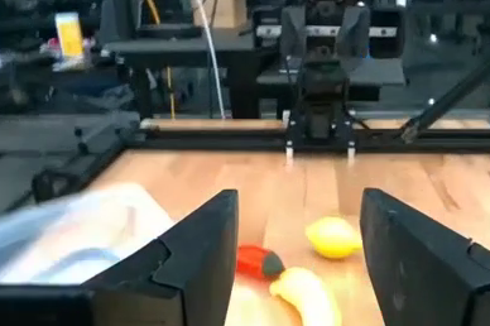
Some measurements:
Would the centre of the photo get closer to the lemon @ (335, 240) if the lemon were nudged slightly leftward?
yes
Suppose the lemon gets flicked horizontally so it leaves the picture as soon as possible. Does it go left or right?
right
